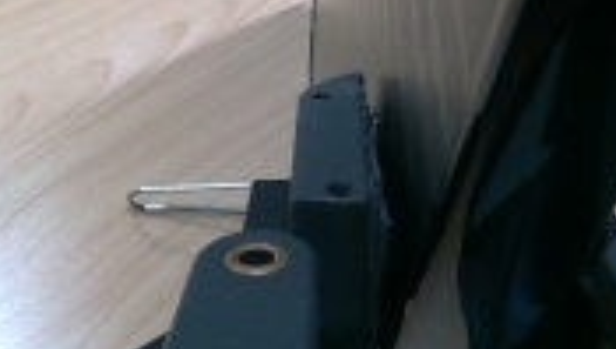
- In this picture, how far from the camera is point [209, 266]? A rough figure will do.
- 3 in
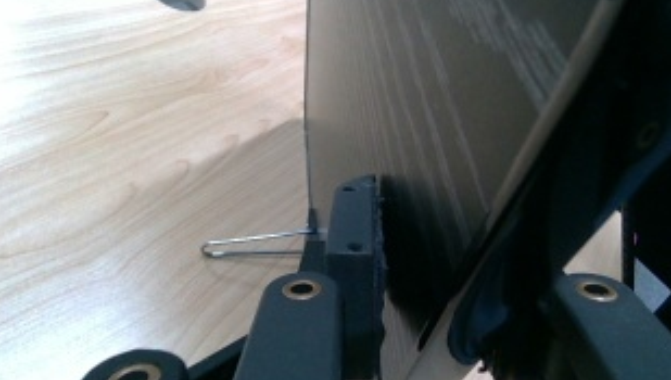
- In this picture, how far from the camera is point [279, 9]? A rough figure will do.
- 21 in
